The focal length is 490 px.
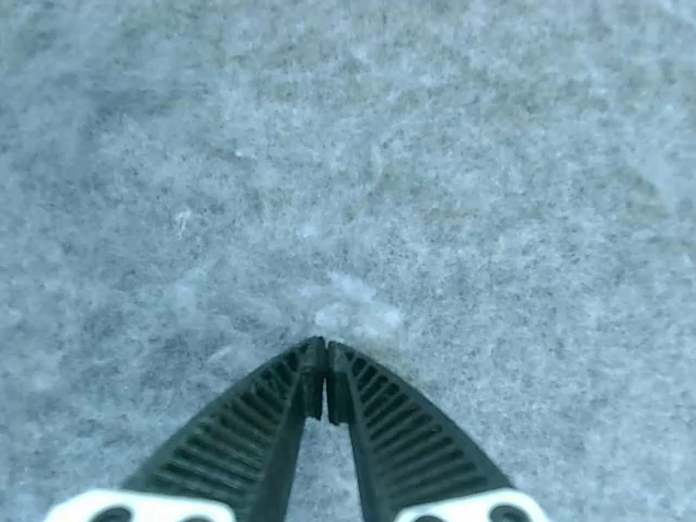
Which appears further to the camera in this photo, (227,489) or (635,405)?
(635,405)

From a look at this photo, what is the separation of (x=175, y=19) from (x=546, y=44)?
0.370ft

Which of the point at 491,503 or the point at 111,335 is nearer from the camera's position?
the point at 491,503

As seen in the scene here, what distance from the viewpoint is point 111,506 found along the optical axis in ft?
0.24

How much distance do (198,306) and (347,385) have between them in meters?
0.06

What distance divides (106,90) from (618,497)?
186 mm

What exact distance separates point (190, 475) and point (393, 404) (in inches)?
1.60

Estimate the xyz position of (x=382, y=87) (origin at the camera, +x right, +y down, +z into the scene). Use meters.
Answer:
(0.010, -0.052, 0.147)

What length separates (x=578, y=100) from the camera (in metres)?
0.14

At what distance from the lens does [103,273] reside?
14.5 centimetres

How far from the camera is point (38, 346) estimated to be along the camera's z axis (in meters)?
0.14

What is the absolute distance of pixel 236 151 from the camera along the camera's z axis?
148mm

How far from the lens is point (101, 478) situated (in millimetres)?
138

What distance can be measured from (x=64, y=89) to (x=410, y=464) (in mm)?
149

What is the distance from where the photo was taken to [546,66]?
0.14 meters

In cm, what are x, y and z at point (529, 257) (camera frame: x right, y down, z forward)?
(5.1, -0.1, 13.8)

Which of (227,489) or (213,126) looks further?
(213,126)

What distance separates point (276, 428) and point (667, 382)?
10.5cm

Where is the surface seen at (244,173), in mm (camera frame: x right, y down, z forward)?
(-30, -26, 147)

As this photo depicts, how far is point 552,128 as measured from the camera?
142 mm

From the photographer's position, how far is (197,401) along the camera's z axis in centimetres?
13.8
